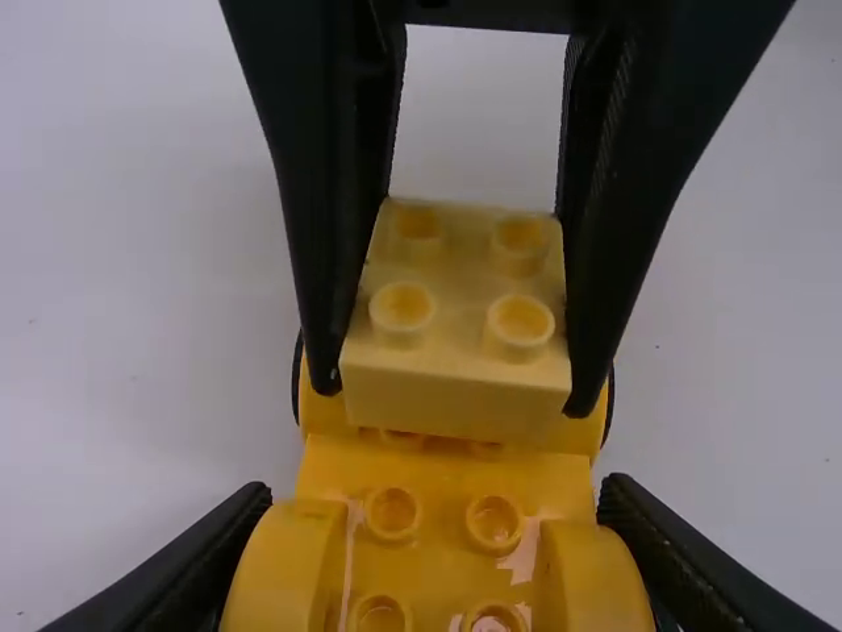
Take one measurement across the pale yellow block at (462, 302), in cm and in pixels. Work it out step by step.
Real size ≈ 3.8 cm
Edge pixels: (449, 435), (473, 206)
Size in the image = √((473 − 449)² + (435 − 206)²) = 230 px
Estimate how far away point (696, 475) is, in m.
0.111
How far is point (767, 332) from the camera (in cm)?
13.8
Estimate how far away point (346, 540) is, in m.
0.080
